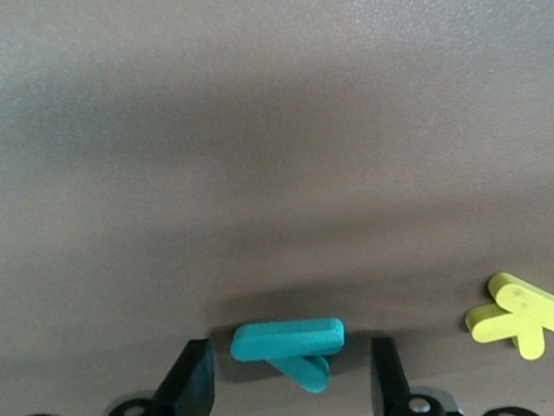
quick check: the point at column 521, row 76 or the point at column 64, row 315 closer to cam?
point at column 521, row 76
